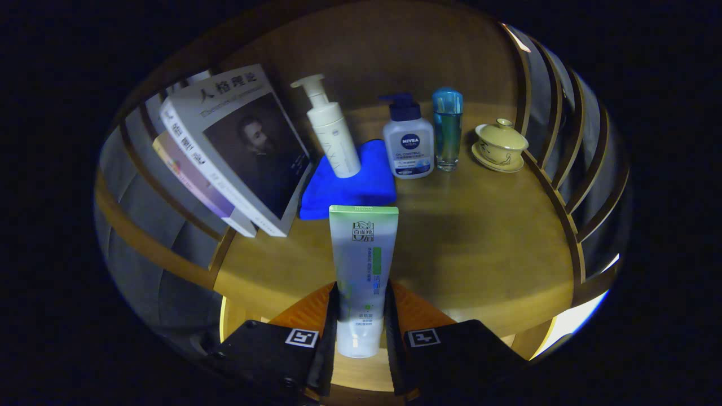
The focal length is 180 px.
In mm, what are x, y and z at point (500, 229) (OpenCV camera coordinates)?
(141, 22, 155)

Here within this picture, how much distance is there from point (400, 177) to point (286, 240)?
0.579 ft

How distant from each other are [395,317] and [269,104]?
328mm

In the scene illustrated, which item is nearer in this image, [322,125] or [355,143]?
[322,125]

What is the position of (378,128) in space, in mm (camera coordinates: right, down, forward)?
(21, -146, 259)

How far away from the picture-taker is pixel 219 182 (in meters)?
0.160

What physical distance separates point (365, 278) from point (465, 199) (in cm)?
15.4

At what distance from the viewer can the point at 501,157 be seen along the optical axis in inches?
6.77

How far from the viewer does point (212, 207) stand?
0.616 ft

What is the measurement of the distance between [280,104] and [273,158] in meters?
0.119

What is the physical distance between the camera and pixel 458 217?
18.0 cm

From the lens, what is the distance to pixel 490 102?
0.180 m

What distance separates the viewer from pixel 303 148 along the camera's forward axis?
30.7 cm

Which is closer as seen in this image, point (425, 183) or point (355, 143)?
point (425, 183)

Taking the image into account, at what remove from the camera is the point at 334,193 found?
22.1 cm

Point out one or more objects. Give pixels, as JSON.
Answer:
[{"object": "tube", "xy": [364, 265]}]

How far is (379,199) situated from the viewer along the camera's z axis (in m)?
0.206

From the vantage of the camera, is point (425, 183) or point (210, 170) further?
point (425, 183)
